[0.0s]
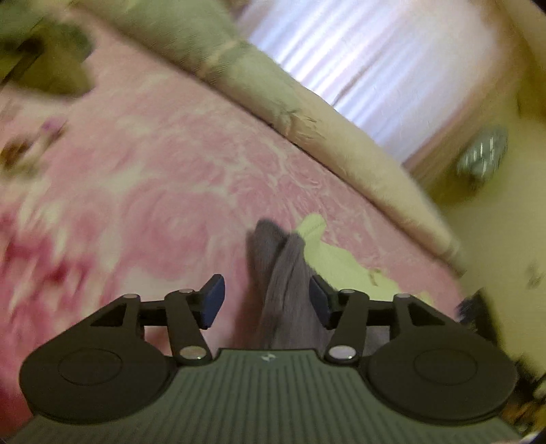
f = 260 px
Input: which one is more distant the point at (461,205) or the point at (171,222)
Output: The point at (461,205) is more distant.
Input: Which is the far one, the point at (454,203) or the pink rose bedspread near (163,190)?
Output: The point at (454,203) lies farther out.
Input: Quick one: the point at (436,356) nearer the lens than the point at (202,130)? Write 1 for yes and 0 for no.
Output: 1
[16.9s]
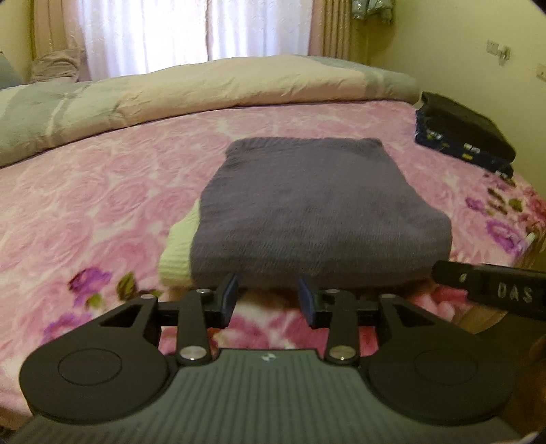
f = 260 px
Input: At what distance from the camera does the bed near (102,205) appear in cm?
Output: It's 34.0 centimeters away.
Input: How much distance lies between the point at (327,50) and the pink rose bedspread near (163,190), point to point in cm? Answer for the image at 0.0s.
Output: 144.4 centimeters
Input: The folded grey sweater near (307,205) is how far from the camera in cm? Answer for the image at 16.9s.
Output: I'd estimate 21.1 centimeters.
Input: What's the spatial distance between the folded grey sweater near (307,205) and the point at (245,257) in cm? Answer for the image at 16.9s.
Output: It comes to 6.8 centimeters.
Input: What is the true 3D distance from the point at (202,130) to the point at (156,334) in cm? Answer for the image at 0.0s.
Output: About 34.1 centimeters, straight-line.
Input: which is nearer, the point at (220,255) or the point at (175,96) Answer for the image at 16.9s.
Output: The point at (220,255), it seems.
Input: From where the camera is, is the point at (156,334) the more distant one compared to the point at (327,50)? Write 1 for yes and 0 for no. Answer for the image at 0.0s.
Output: 0
